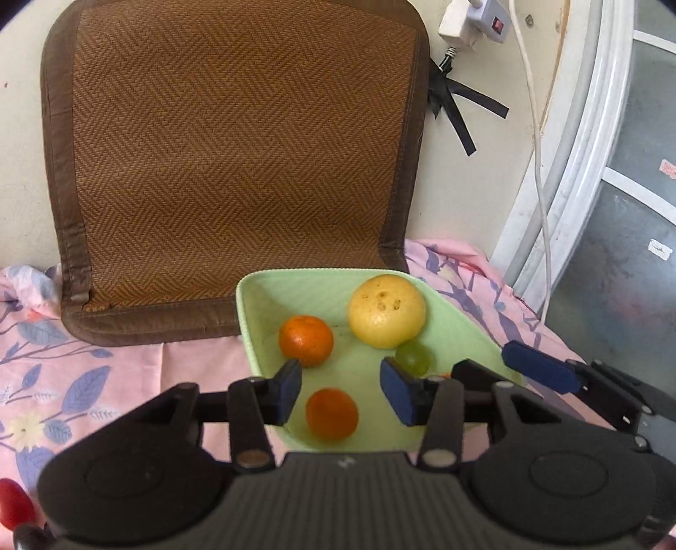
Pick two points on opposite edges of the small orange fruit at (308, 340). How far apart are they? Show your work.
True size ≈ 3.9 cm
Opposite edges: (281, 327), (330, 352)
Size in the image = √((330 - 281)² + (352 - 327)²) = 55 px
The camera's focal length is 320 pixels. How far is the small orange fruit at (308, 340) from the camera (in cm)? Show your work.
Depth = focal length × true size / size in the image = 320 × 3.9 / 55 = 22.7 cm
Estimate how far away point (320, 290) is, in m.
0.27
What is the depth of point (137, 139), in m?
0.20
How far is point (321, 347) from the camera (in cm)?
21.7
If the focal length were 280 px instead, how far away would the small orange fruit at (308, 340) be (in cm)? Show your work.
Depth = focal length × true size / size in the image = 280 × 3.9 / 55 = 19.9 cm
